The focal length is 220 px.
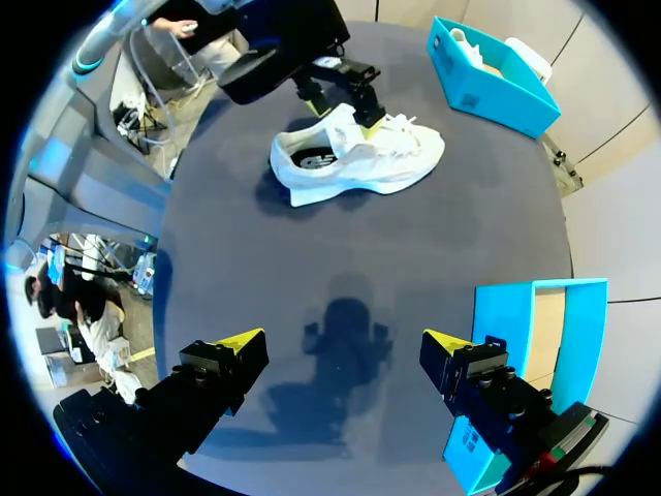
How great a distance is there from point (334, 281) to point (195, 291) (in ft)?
0.867

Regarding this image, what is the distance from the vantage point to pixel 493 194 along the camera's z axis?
348 millimetres

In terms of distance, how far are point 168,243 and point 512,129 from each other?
87.9cm

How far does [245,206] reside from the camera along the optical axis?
35.7 centimetres

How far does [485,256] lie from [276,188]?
39.3 cm

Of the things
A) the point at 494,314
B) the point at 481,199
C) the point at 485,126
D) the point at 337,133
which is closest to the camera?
the point at 337,133

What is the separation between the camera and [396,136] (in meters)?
0.266

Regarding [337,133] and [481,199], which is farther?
[481,199]

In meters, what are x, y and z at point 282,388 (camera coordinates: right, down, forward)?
(-0.105, 0.225, 0.306)

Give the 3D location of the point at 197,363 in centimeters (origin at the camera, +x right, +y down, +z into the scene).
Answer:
(-5.7, 4.2, 6.2)

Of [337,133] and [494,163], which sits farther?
[494,163]

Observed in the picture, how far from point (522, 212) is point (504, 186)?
0.067 meters

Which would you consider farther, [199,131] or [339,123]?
[199,131]

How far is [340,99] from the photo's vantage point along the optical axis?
1.285ft

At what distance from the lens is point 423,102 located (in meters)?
0.388

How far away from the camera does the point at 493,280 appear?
1.061ft

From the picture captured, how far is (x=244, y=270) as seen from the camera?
339 mm

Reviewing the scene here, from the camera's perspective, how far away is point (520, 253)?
1.077 feet

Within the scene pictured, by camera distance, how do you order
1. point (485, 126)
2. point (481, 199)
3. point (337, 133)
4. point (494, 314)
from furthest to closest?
1. point (485, 126)
2. point (481, 199)
3. point (494, 314)
4. point (337, 133)

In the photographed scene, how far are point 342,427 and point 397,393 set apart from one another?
116 millimetres

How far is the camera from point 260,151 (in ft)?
1.230

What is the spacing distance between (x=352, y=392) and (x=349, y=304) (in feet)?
0.491

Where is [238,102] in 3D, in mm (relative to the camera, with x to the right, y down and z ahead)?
(-85, -121, 127)
